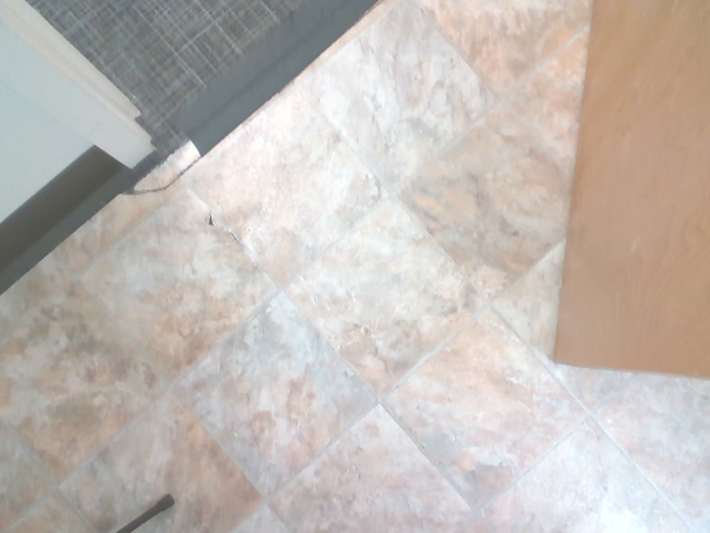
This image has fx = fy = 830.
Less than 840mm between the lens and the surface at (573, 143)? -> No
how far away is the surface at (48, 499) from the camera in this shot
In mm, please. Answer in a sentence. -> The range from the camera to the surface at (48, 499) is 1098mm.
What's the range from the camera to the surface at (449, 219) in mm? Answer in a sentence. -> In camera coordinates, the surface at (449, 219) has a depth of 1097mm.
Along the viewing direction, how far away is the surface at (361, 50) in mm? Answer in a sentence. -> The surface at (361, 50) has a depth from the camera of 1116mm.
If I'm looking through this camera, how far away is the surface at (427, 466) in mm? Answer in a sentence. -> From where the picture was taken, the surface at (427, 466) is about 1078mm away.
